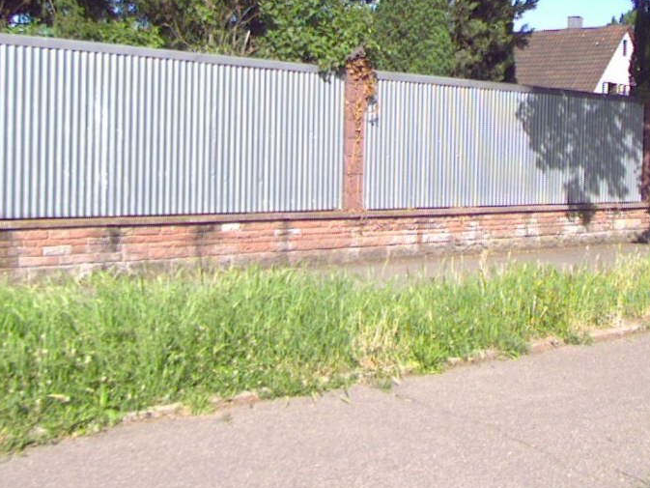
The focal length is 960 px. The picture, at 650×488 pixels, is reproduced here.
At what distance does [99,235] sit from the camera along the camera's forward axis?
9011 millimetres

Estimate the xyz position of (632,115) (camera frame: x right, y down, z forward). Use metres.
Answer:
(4.72, -1.91, 14.58)

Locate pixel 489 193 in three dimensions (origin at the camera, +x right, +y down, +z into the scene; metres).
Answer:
(2.16, -0.64, 12.53)

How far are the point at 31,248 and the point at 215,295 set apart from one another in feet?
9.63

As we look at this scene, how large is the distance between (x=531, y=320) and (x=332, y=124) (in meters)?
4.49

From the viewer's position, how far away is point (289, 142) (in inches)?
406

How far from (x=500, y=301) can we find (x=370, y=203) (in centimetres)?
391

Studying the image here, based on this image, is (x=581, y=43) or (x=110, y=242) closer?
(x=110, y=242)

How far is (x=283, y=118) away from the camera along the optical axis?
10.2m

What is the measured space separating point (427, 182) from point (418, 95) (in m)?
1.03

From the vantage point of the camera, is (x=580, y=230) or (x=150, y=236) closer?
(x=150, y=236)

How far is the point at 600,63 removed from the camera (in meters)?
43.6

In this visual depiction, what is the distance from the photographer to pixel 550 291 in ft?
24.1

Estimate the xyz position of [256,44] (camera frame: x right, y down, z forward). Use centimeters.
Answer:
(-74, -206, 1019)

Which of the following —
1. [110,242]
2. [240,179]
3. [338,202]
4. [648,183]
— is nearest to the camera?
[110,242]

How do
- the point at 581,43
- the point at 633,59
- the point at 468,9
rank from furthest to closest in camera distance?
1. the point at 581,43
2. the point at 633,59
3. the point at 468,9

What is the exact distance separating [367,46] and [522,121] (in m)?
3.00

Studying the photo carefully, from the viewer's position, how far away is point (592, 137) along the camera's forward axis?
13.9 m

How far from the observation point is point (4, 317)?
514 centimetres

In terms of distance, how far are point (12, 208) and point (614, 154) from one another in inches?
363

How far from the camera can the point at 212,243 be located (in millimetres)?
9868

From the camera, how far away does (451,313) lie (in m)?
6.93

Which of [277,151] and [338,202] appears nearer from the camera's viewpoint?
[277,151]
